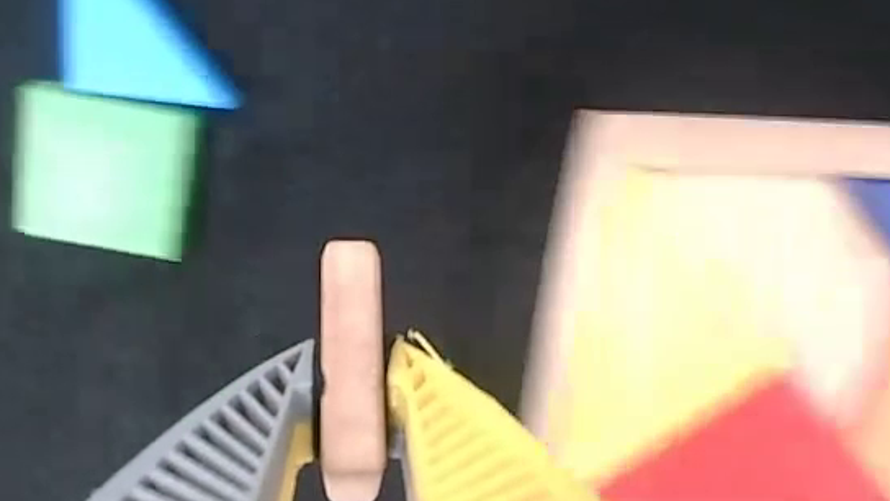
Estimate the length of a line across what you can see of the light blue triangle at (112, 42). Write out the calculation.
True size: about 2.9 cm
Edges: (62, 84), (163, 1)
Apparent size = sqrt((163 - 62)^2 + (84 - 1)^2) = 131 px
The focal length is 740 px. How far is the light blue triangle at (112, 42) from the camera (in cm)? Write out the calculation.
Depth = focal length * true size / apparent size = 740 * 2.9 / 131 = 16.4 cm
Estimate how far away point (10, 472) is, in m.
0.213
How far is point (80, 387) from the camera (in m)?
0.202
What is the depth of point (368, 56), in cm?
16.6
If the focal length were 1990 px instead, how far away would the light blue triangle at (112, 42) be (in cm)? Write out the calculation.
Depth = focal length * true size / apparent size = 1990 * 2.9 / 131 = 44.1 cm
